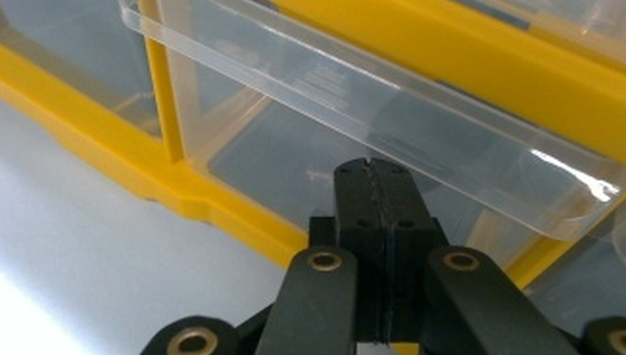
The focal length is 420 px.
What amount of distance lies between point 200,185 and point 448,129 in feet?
0.342

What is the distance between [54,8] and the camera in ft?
0.500

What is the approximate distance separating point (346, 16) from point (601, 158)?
0.173 feet

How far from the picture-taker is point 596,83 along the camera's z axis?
63 mm

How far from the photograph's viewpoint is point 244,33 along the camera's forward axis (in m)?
0.093

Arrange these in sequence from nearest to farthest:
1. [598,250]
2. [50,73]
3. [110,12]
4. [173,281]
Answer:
[598,250]
[110,12]
[173,281]
[50,73]

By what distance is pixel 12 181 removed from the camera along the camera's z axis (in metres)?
0.179

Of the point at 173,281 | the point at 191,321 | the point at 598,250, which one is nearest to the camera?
the point at 191,321

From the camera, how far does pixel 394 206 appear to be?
0.274ft

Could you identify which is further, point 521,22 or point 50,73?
point 50,73

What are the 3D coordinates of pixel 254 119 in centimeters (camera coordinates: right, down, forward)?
(-1.8, -1.8, 12.8)

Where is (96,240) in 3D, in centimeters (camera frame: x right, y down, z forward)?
(-8.3, 2.5, 16.6)

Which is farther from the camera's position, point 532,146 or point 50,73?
point 50,73

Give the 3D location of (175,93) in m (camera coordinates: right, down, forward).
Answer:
(-0.044, -0.027, 0.136)

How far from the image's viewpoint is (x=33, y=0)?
157 mm

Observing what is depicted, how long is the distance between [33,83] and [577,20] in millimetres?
200

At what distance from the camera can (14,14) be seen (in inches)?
6.67

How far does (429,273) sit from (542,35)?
0.045 meters

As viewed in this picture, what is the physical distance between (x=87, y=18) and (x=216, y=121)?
0.059 metres

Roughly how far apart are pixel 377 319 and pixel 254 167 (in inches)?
3.01

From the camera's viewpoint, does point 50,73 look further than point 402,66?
Yes

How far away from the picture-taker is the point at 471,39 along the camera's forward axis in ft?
0.230

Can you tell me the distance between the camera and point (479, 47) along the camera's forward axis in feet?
0.229
